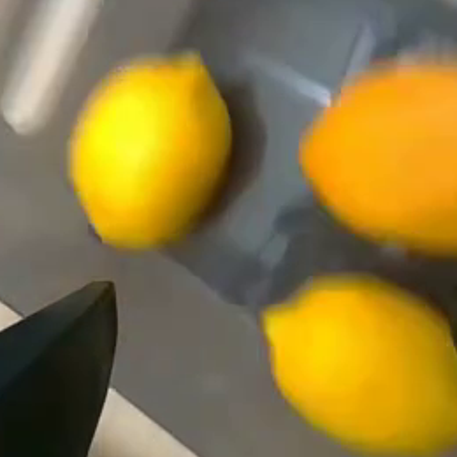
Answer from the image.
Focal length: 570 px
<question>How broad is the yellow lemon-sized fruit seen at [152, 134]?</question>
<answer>0.057 m</answer>
